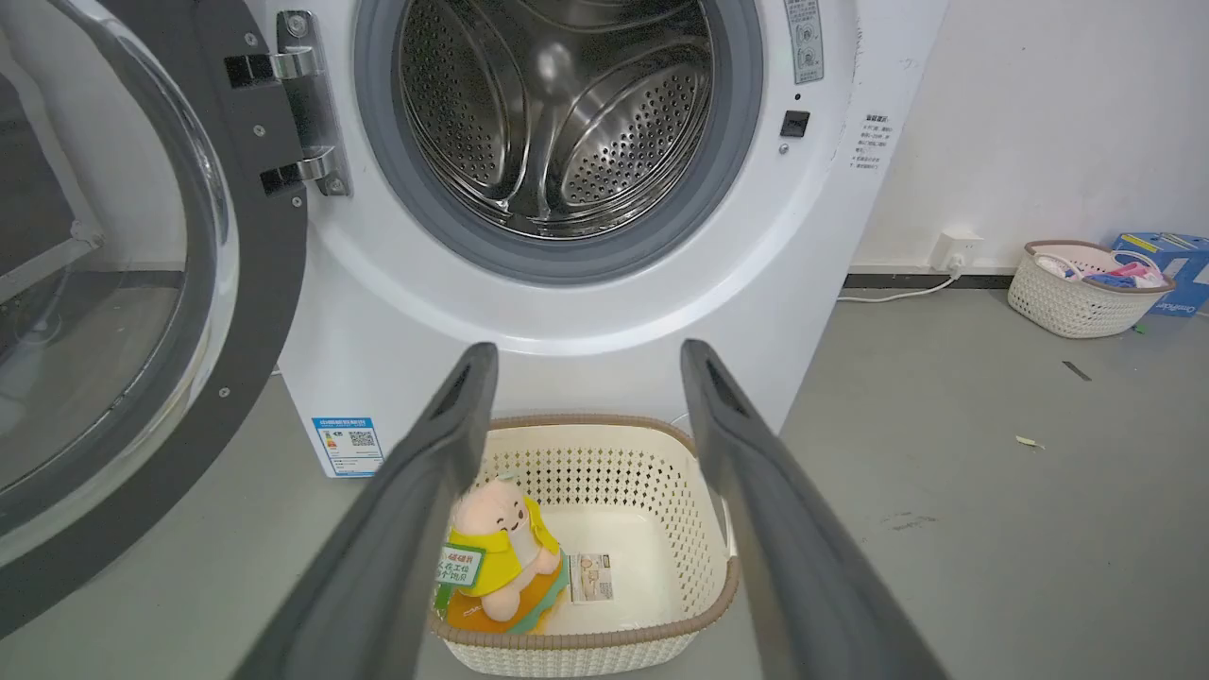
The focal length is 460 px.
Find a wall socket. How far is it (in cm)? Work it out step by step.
Position in the image: (959, 242)
Edges: (945, 271), (967, 227)
Size in pixels = √((967 − 945)² + (271 − 227)²) = 49 px
Real size ≈ 11.7 cm
Depth = focal length × real size ÷ size in pixels = 460 × 11.7 ÷ 49 = 109.8 cm
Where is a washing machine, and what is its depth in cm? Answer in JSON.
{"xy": [337, 187], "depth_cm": 40.0}
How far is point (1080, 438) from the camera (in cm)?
76.0
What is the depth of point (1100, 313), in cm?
96.8
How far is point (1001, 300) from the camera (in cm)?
113.1
